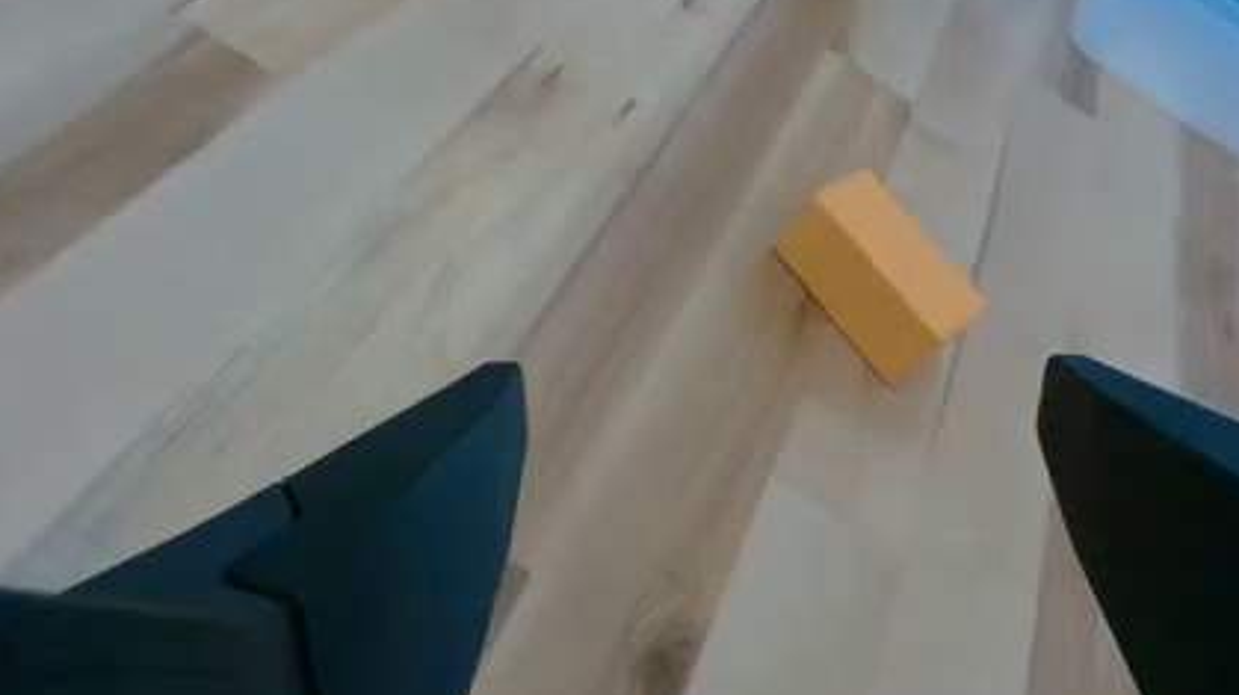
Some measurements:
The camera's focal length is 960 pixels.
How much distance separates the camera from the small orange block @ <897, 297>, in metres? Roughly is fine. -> 0.29m
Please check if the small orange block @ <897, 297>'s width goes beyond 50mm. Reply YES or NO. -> NO
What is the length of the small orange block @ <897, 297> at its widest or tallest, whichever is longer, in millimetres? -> 57mm
